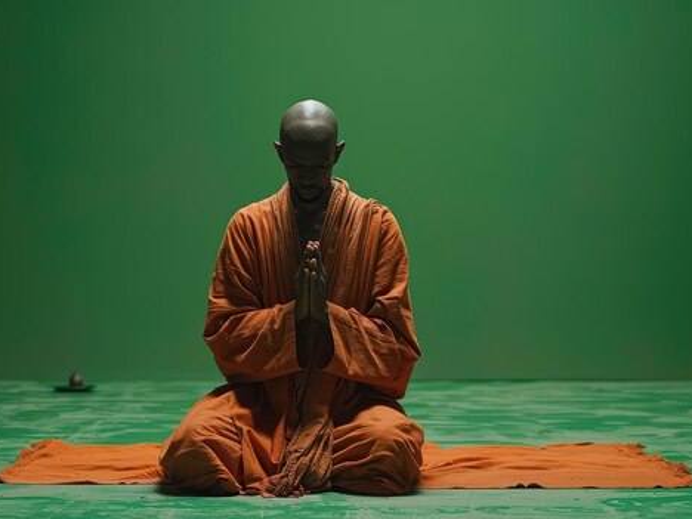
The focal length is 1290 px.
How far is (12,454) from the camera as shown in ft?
15.5

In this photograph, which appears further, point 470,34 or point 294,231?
point 470,34

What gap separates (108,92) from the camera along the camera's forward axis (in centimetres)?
794

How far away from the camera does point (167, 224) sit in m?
7.95

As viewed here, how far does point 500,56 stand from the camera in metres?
8.00

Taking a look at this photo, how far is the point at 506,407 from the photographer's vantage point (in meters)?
6.44

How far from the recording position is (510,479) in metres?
4.09

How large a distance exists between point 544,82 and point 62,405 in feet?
11.7

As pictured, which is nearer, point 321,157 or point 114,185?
point 321,157

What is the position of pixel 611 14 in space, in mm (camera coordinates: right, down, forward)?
(1640, -1517, 8015)

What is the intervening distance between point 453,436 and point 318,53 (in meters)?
3.40

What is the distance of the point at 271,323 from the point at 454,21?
4387 mm

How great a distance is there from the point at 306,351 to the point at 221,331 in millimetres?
284

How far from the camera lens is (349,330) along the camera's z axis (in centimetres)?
405

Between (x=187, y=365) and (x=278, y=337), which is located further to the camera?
(x=187, y=365)

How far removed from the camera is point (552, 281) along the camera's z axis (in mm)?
7942

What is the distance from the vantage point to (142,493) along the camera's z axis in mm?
3878

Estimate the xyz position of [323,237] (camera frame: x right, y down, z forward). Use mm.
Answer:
(-75, -72, 4207)

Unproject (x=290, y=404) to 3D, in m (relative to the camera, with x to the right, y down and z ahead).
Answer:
(-0.18, 0.47, 4.17)

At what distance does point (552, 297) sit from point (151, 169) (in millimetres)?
2591

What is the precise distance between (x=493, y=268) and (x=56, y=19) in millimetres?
3105
